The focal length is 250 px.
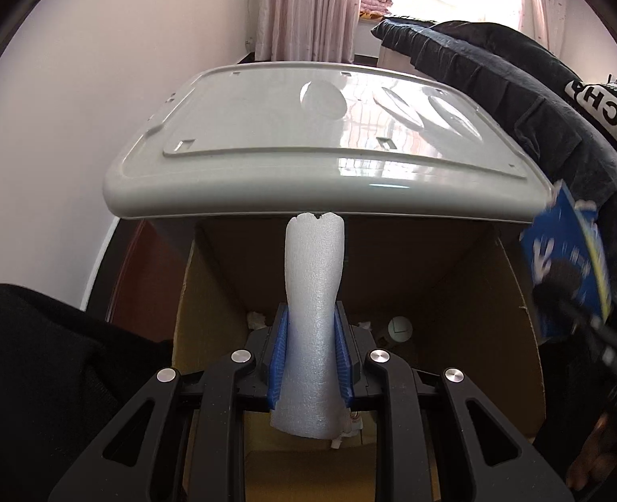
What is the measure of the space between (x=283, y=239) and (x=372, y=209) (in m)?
0.104

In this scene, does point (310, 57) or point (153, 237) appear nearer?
point (153, 237)

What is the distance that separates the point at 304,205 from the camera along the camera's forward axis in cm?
20.1

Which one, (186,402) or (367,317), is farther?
(367,317)

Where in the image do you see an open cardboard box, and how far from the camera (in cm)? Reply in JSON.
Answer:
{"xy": [470, 296], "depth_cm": 30.2}

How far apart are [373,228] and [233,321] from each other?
257mm

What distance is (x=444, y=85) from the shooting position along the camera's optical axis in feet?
1.476

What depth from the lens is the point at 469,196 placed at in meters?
0.208

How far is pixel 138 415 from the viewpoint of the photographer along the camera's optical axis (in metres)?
0.045

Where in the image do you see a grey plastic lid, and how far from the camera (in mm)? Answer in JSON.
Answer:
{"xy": [270, 123], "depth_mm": 264}

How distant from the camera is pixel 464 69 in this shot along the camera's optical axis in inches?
17.04

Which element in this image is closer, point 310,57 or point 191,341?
point 191,341

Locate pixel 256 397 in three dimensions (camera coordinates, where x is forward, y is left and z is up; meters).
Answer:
(0.063, 0.015, -0.043)

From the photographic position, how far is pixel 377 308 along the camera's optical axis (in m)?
0.470

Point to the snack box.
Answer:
[566, 247]

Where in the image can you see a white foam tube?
[314, 264]

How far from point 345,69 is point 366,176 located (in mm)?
411

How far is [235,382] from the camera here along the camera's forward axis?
0.065 m

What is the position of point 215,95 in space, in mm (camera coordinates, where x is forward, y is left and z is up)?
(327, 155, 258)

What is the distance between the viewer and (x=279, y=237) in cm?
26.2

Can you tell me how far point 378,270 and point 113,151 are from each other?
70.0 cm
